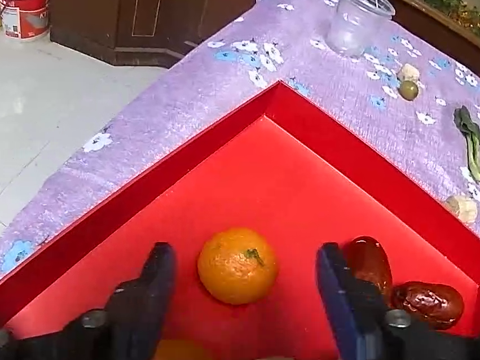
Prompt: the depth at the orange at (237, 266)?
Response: approximately 5.7 inches

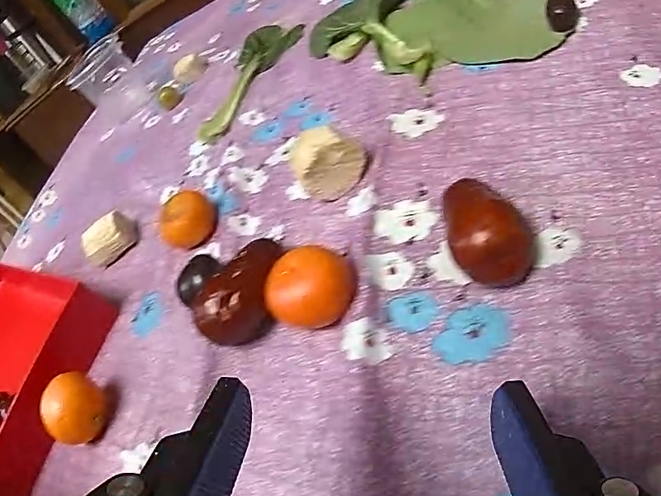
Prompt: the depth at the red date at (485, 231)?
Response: approximately 6.4 inches

